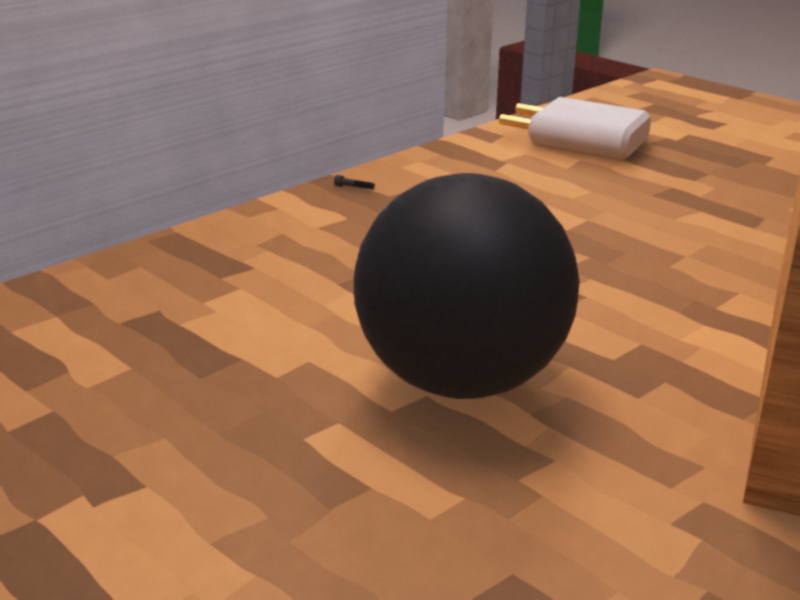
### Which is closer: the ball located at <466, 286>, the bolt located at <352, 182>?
ball

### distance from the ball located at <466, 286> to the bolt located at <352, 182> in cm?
18

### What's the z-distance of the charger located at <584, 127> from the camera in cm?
46

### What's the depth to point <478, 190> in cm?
26

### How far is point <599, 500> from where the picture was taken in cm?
25

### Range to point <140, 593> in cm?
22

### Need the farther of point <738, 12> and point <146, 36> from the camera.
point <738, 12>

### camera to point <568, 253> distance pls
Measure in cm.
27

